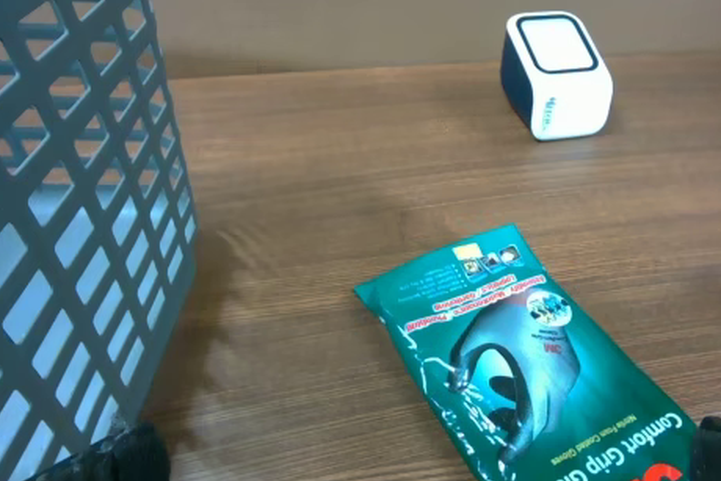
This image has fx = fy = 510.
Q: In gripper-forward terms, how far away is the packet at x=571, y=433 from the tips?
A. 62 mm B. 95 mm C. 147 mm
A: C
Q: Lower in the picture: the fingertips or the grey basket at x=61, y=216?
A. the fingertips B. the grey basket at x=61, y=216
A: A
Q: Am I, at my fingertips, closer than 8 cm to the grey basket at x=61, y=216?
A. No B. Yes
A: A
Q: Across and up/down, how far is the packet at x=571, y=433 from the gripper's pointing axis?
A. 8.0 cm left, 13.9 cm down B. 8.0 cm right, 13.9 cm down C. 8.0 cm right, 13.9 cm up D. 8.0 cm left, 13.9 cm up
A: B
